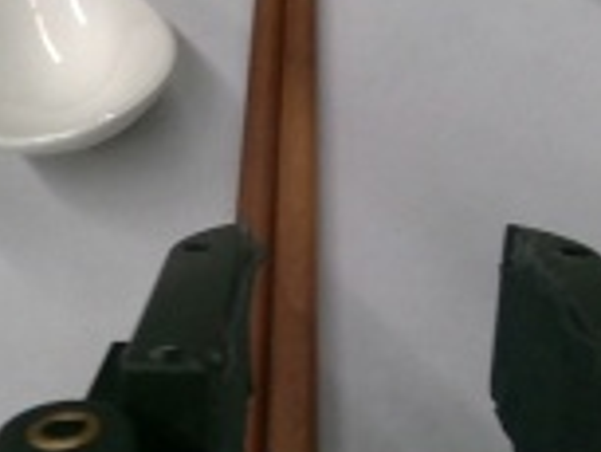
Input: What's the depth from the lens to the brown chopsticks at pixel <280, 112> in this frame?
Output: 169 mm
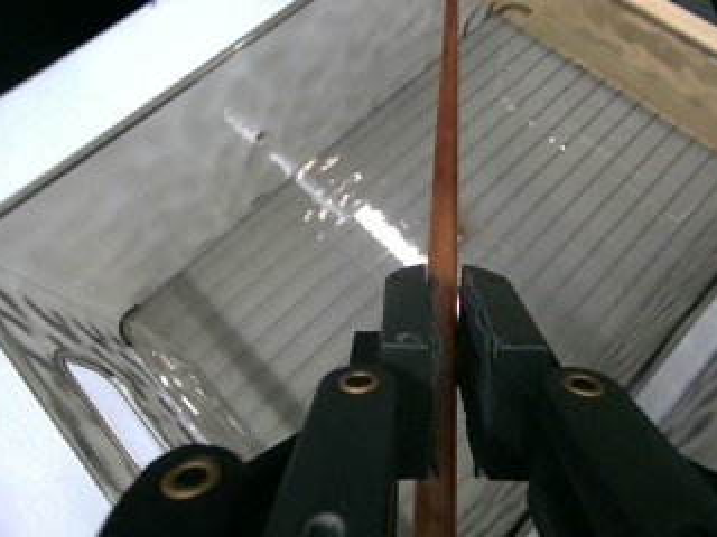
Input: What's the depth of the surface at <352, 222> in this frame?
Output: 212 mm
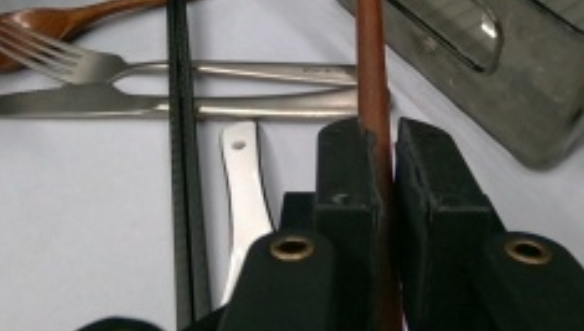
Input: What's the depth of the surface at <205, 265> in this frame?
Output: 208 mm
